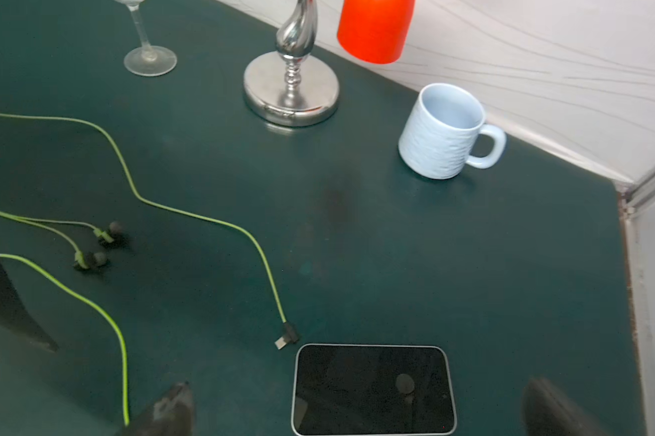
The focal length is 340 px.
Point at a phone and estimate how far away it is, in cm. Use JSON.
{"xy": [366, 388], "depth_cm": 32.1}
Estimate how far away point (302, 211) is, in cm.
42.5
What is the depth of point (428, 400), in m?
0.327
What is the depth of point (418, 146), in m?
0.468
